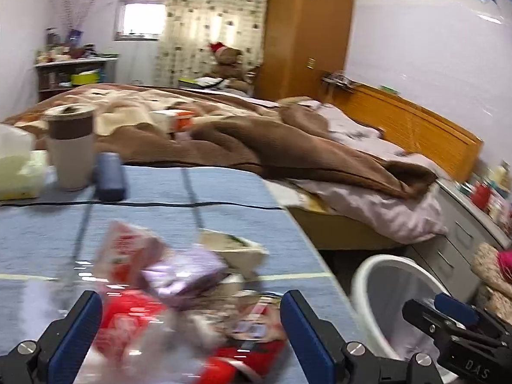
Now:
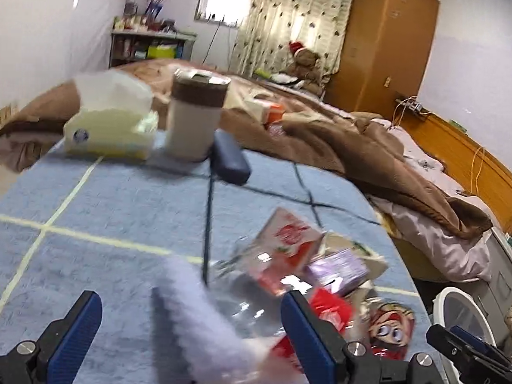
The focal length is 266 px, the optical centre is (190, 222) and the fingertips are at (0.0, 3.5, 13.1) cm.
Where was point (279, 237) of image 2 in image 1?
[115, 249]
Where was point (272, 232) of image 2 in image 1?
[109, 245]
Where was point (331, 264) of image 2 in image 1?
[171, 267]
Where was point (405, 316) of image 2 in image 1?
[273, 307]
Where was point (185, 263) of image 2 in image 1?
[40, 285]
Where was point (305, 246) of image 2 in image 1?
[137, 254]
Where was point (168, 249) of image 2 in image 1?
[42, 275]
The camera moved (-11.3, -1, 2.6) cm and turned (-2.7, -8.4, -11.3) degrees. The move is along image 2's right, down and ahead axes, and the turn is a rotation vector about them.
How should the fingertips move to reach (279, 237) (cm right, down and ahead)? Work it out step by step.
Same point in image 1: (115, 249)
Lens distortion: small
Corrected for the turn = (115, 249) rotated by (2.7, 8.4, 11.3) degrees = (153, 225)
Parallax in x = 153 - 279 = -126 px
Pixels from centre = 153 - 190 = -37 px
Depth = (focal length * move right - pixels from centre * move ahead) / parallax = (266 * (-11.3) - (-37) * 2.6) / (-126) = (-3005.8 - (-96.2)) / (-126) = -2909.6 / (-126) = 23.1 cm
Right of the camera ≈ 8.1 cm
Down from the camera ≈ 1.3 cm
From the fingertips = (right, down, depth) - fingertips = (8.1, 1.3, 23.1) - (0.0, 3.5, 13.1) = (8.1, -2.2, 10.0) cm
Would closing now pinch that exact spot? no
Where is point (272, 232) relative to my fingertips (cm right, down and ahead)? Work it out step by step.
Same point in image 1: (109, 245)
Lens distortion: small
Corrected for the turn = (109, 245) rotated by (2.7, 8.4, 11.3) degrees = (148, 220)
Parallax in x = 148 - 272 = -124 px
Pixels from centre = 148 - 190 = -42 px
Depth = (focal length * move right - pixels from centre * move ahead) / parallax = (266 * (-11.3) - (-42) * 2.6) / (-124) = (-3005.8 - (-109.2)) / (-124) = -2896.6 / (-124) = 23.4 cm
Right of the camera ≈ 7.5 cm
Down from the camera ≈ 0.9 cm
From the fingertips = (right, down, depth) - fingertips = (7.5, 0.9, 23.4) - (0.0, 3.5, 13.1) = (7.5, -2.6, 10.3) cm
Would closing now pinch that exact spot? no
